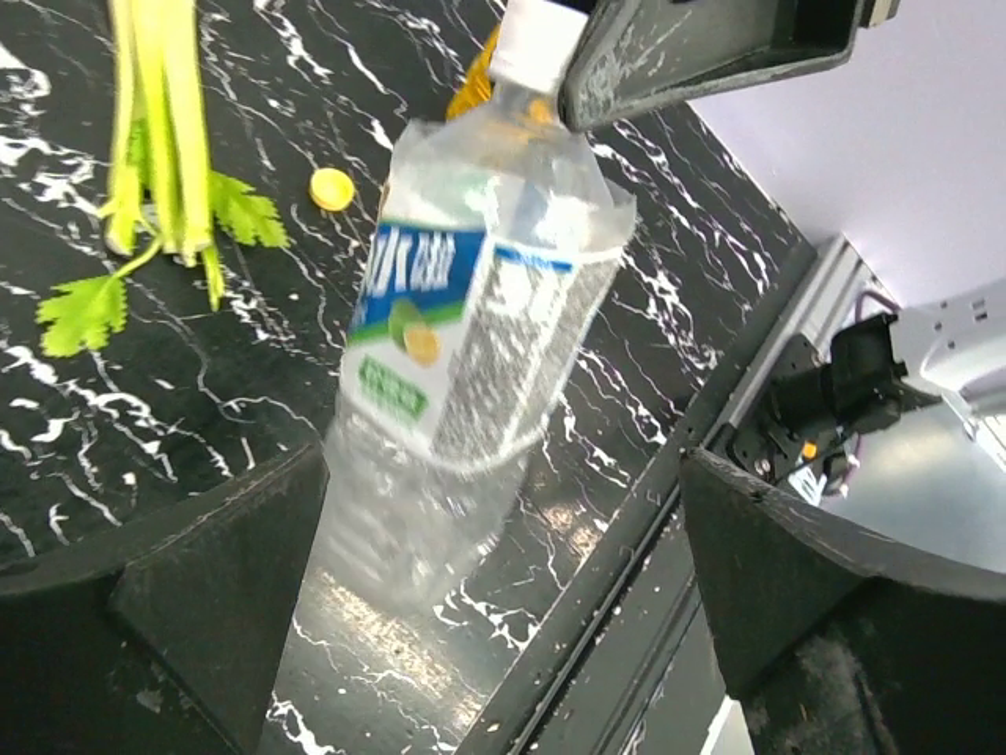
<question>To keep a tool well away from the bottle at pixel (505, 228), on which side of the yellow cap at pixel (334, 189) should it wait, right or left in the image?
A. right
B. left</question>
<answer>B</answer>
<question>Is a rightward move in the image the correct choice for getting from the yellow cap at pixel (334, 189) to the bottle at pixel (505, 228)?
A. yes
B. no</question>
<answer>A</answer>
<question>First claim: the bottle at pixel (505, 228) is not nearer the camera than the yellow cap at pixel (334, 189). Second claim: the yellow cap at pixel (334, 189) is not nearer the camera than the bottle at pixel (505, 228). Which is accurate, the second claim or the first claim?
A. the first claim
B. the second claim</question>
<answer>B</answer>
